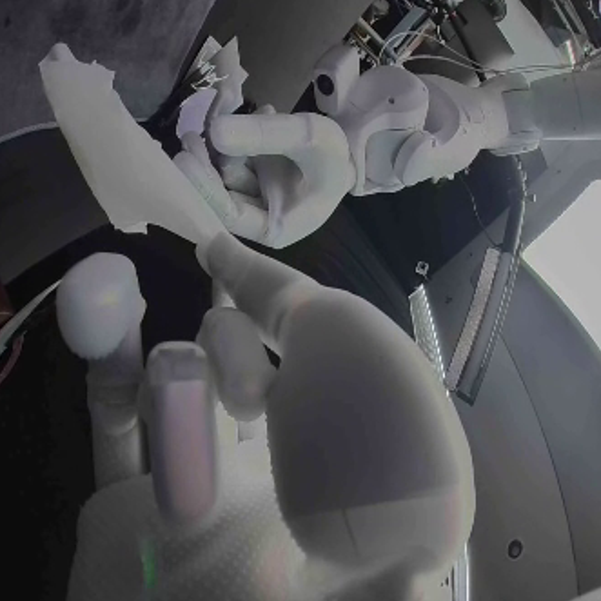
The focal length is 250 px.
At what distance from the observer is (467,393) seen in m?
0.554

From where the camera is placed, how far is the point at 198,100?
30.2cm

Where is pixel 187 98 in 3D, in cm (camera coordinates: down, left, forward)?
(-23.3, 15.2, 28.1)

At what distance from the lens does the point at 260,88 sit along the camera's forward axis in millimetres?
427

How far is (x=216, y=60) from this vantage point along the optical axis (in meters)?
0.275

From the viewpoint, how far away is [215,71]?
287 mm

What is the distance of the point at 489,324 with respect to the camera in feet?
1.837

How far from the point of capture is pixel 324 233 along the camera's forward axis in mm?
1907

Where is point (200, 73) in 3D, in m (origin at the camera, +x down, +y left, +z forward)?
(-0.255, 0.130, 0.267)

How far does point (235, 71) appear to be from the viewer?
0.323 m

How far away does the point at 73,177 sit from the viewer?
7.41 inches

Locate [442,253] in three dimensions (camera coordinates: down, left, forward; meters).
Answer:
(-0.458, -1.640, 2.571)
